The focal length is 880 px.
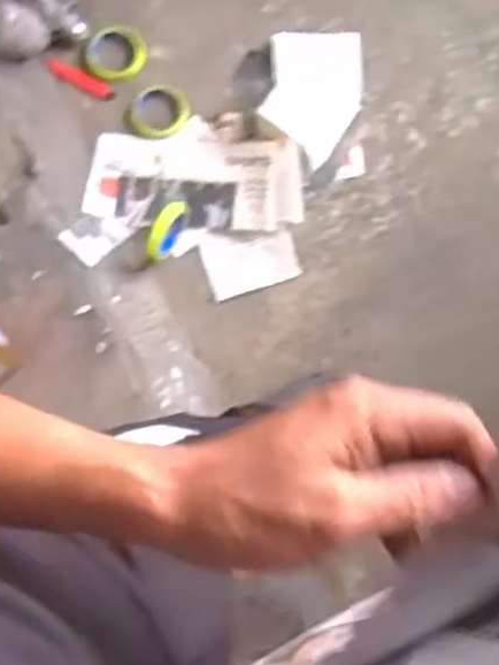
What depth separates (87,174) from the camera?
56.26 inches

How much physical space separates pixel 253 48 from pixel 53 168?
382mm

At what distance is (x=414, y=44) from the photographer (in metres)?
1.459

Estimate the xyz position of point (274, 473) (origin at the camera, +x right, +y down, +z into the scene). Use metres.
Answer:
(0.010, 0.053, 0.331)

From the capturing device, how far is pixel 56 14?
4.717 ft

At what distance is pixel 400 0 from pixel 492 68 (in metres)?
0.198

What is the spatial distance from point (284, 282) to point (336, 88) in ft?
1.080

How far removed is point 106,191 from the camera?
143.1cm

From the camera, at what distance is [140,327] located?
4.495 ft

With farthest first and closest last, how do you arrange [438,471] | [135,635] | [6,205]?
[6,205] > [135,635] > [438,471]

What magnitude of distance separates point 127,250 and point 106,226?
5.5 cm

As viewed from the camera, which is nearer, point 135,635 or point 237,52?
point 135,635

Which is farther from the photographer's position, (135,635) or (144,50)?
(144,50)

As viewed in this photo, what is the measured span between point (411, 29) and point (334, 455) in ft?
4.210

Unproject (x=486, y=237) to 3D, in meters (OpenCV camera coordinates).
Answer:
(0.384, -0.153, 1.389)

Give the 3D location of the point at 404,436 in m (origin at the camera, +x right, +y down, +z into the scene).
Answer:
(0.060, 0.040, 0.339)

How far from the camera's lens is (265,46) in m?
1.444

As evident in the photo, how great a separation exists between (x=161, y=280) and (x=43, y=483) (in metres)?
1.045

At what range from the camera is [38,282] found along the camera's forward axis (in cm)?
135.5

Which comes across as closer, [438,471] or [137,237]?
[438,471]

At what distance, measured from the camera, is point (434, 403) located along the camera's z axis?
34.2 cm

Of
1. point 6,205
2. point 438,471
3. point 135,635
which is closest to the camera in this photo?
point 438,471

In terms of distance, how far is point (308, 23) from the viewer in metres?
1.448
